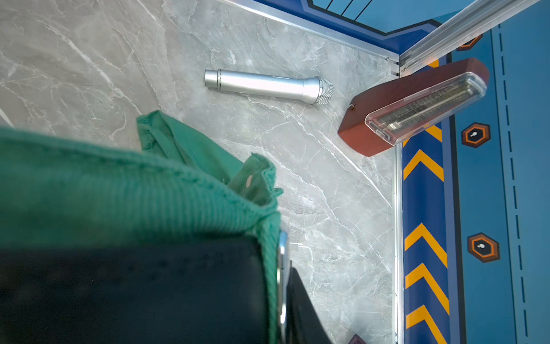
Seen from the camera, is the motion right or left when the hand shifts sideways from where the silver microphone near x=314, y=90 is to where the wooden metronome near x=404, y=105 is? right
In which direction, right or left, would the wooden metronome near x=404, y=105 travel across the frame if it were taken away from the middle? right
